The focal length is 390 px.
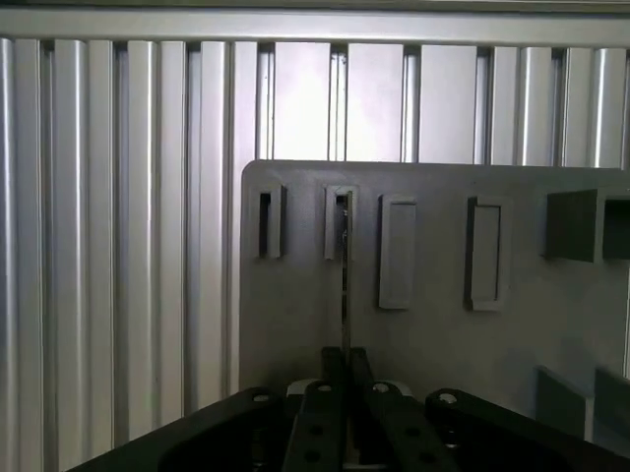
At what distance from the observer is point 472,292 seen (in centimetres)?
19.9

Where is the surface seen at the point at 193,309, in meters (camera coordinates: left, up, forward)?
(0.068, -0.039, 0.217)

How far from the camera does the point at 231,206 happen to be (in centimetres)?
21.2

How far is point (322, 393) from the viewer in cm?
10.6

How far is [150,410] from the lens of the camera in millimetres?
216

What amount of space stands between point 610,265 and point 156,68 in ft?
0.881

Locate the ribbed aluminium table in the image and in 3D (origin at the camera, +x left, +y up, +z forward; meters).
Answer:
[119,247], at (0.109, -0.004, 0.216)

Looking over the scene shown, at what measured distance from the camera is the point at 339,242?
201 millimetres

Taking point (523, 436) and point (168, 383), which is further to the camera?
point (168, 383)

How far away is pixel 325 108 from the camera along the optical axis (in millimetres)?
210

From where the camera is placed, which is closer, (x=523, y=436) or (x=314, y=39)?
(x=523, y=436)

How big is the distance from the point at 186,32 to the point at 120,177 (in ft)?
0.286

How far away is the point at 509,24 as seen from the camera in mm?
208

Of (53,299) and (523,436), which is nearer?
(523,436)

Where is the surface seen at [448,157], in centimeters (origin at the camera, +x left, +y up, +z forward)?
(-7.3, 4.5, 21.0)

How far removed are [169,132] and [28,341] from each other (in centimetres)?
14.2

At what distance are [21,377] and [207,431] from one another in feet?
0.643

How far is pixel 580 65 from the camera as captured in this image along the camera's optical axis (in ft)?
0.685

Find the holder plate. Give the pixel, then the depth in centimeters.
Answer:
[296, 325], 20.8 centimeters
